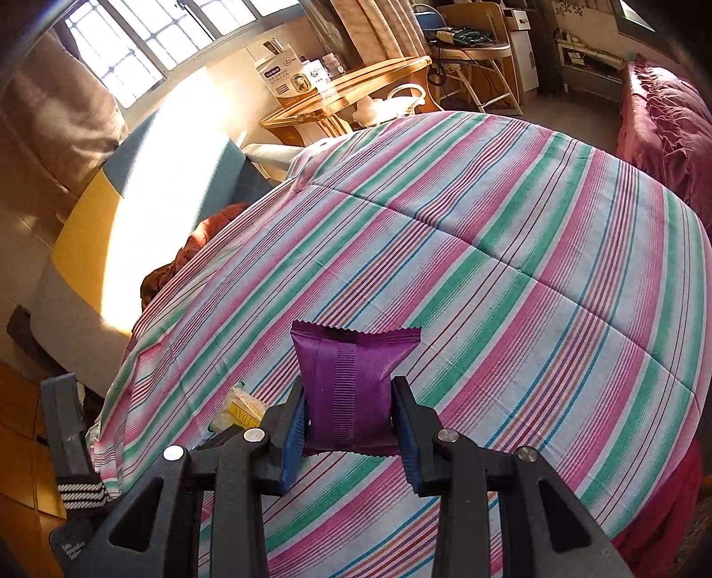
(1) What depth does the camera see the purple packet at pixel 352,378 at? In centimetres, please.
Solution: It's about 10.2 cm away.
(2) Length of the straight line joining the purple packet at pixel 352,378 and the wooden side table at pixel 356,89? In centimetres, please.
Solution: Roughly 80.4 cm.
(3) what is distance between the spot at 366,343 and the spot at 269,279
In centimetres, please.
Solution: Roughly 23.7 cm.
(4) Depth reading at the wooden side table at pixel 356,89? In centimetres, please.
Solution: I'd estimate 58.2 cm.
